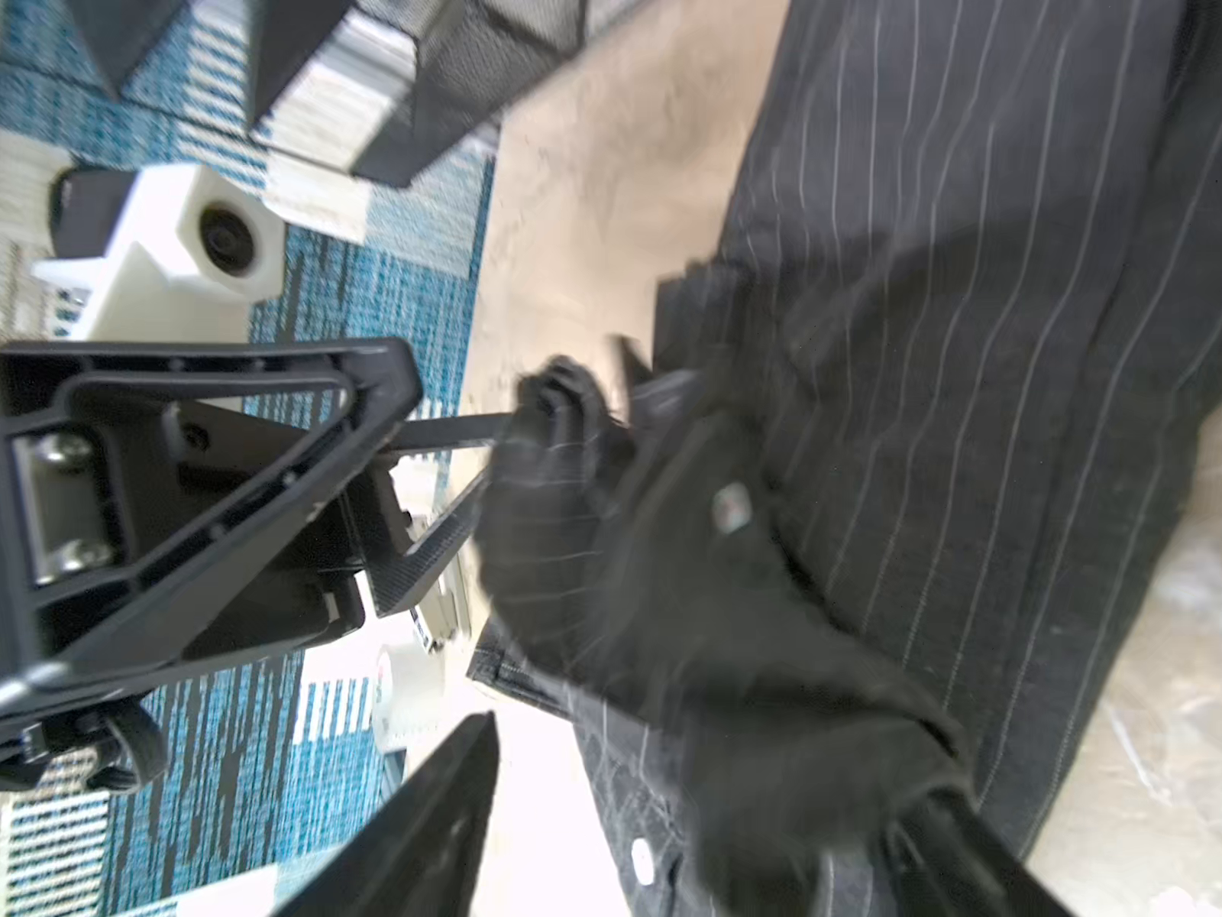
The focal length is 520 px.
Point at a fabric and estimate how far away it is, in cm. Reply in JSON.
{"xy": [1042, 196], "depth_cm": 13.1}
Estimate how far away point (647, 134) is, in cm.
31.7
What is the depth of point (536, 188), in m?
0.444
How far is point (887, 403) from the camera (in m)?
0.160
